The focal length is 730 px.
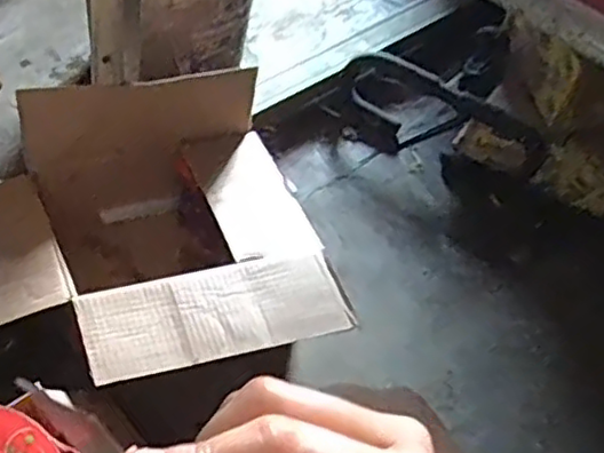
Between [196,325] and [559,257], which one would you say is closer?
[196,325]

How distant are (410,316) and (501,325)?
0.414 ft

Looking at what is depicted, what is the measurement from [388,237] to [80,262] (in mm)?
470

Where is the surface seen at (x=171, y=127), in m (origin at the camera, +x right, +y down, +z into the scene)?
(-0.185, -0.137, 1.018)

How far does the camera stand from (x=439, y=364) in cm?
105.9

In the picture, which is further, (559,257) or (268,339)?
(559,257)

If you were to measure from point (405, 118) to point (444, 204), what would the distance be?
0.530 feet

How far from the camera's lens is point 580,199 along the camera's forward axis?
1241 mm

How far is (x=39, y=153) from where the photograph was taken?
942 mm

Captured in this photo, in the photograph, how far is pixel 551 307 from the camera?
3.728 ft

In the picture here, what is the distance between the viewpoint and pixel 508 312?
1.13 metres

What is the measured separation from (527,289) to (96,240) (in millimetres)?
626

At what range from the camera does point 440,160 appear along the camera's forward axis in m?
1.30

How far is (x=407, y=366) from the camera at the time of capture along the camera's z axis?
1.04m

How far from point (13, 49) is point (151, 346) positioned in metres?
0.78

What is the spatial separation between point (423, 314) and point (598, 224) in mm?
332

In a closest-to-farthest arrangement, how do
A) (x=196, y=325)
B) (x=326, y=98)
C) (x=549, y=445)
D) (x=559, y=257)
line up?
1. (x=196, y=325)
2. (x=549, y=445)
3. (x=559, y=257)
4. (x=326, y=98)

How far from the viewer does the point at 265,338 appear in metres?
0.86

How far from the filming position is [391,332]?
1.07 metres

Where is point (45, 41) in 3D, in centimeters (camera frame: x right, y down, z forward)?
(-51.0, -36.9, 141.2)

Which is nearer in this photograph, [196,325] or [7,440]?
[7,440]

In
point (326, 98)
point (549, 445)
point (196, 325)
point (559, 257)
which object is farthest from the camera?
point (326, 98)

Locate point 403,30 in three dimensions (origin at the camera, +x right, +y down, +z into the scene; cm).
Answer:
(15.3, -32.3, 132.0)
